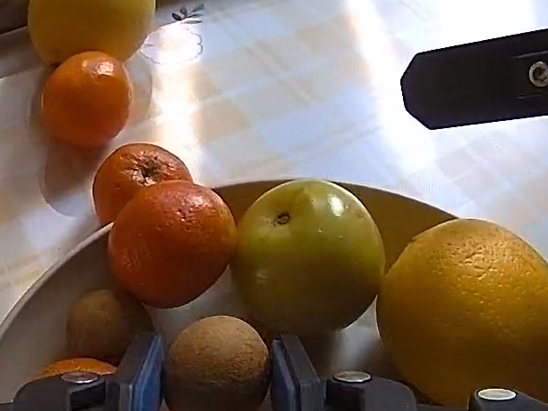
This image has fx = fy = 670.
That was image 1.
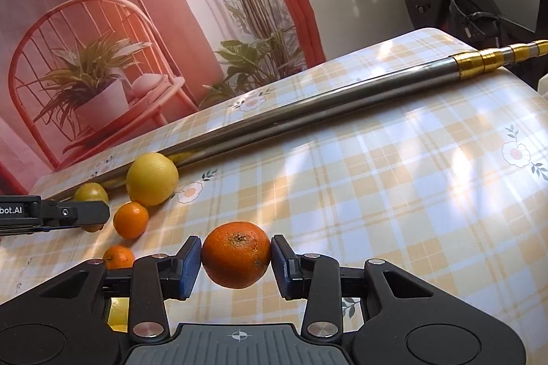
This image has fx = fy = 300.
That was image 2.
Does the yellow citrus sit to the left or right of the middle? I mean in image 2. Left.
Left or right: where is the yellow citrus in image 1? Right.
